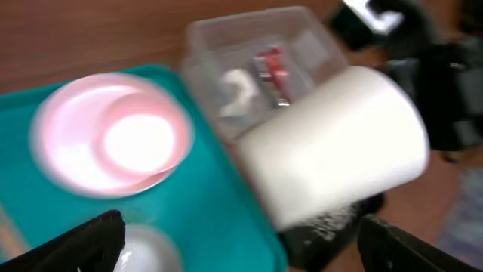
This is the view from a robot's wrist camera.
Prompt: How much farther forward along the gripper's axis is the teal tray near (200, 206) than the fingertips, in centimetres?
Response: Roughly 21 centimeters.

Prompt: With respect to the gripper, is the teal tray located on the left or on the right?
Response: I'm going with left.

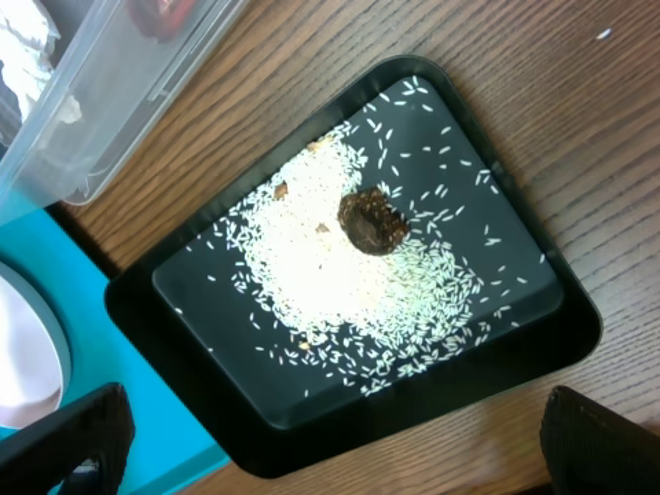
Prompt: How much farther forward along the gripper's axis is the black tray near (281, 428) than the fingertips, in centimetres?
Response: Roughly 19 centimeters.

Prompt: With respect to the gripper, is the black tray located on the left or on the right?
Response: I'm going with left.

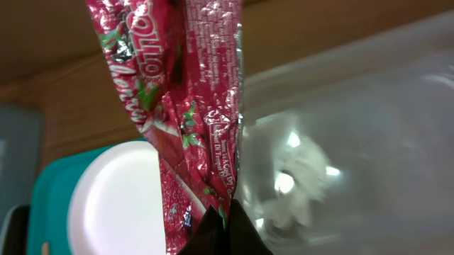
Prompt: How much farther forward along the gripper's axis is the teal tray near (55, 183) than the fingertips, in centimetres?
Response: Roughly 22 centimeters.

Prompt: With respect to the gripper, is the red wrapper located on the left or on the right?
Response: I'm going with left.

